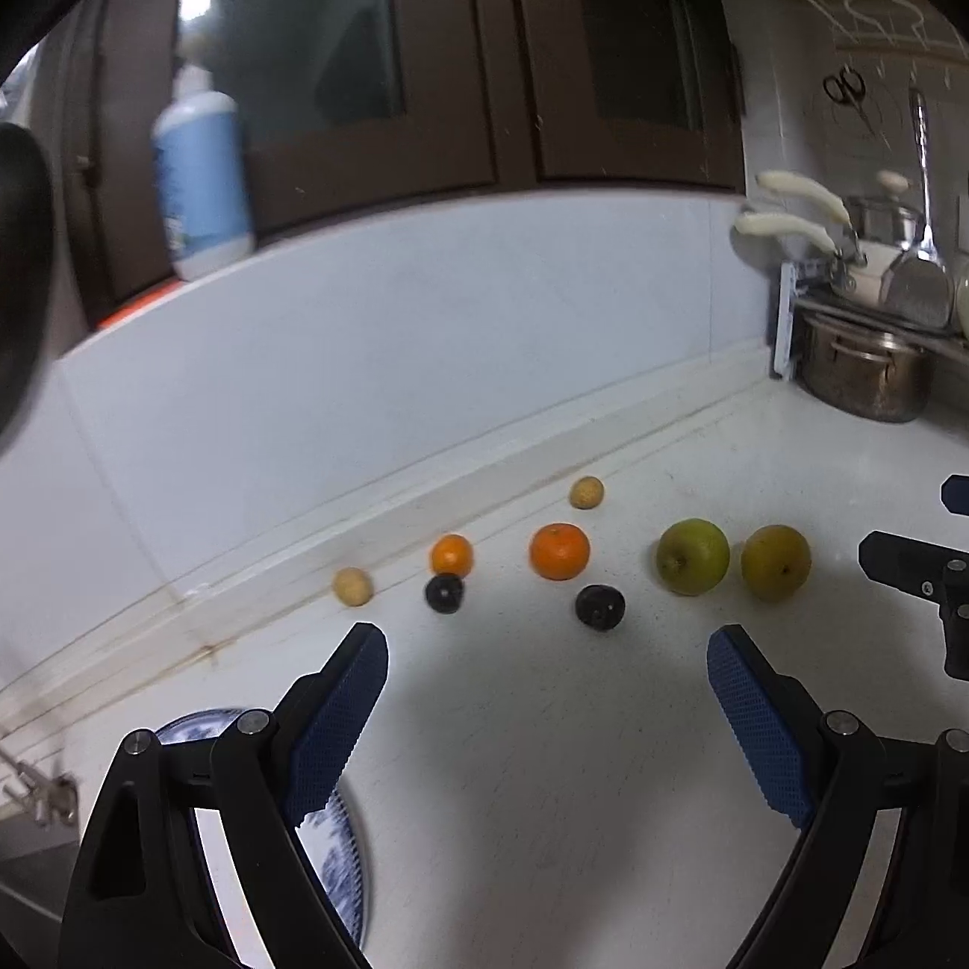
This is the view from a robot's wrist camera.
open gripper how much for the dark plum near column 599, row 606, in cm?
3.0 cm.

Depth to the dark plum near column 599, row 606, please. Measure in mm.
267 mm.

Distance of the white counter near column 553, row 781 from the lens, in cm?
20.1 cm.

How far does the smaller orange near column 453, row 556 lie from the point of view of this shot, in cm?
31.3 cm.

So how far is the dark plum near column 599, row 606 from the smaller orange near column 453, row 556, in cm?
10.9 cm.

